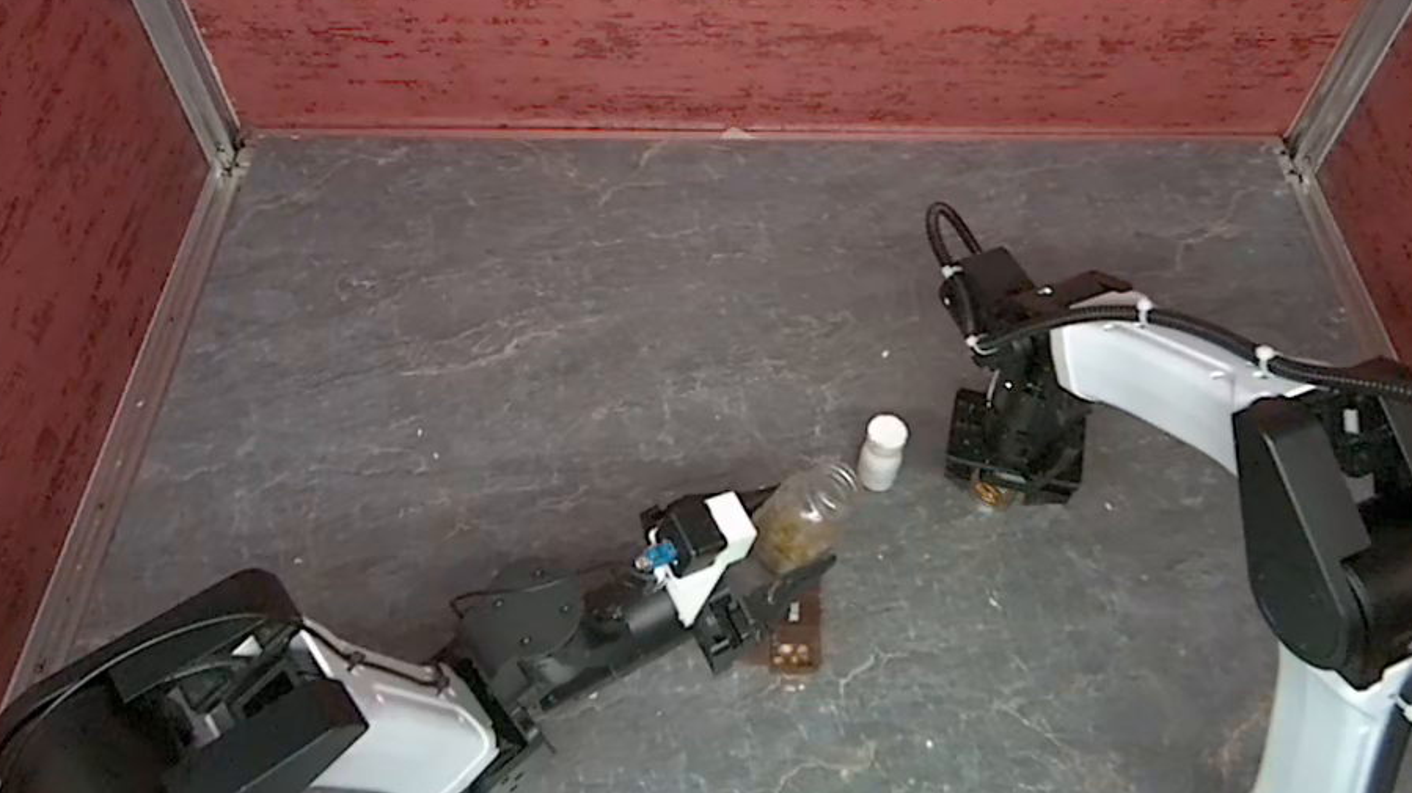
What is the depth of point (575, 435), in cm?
101.6
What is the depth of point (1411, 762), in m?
0.836
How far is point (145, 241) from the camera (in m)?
1.129
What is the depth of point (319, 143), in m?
1.241
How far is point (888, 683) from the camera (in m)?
0.875
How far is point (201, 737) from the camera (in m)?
0.527
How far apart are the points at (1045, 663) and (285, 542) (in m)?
0.624
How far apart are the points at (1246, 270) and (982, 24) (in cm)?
35.9
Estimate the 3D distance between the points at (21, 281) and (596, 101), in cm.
57.1
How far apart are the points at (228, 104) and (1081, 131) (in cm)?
94.6
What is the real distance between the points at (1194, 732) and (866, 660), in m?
0.248
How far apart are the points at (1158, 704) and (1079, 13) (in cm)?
64.3
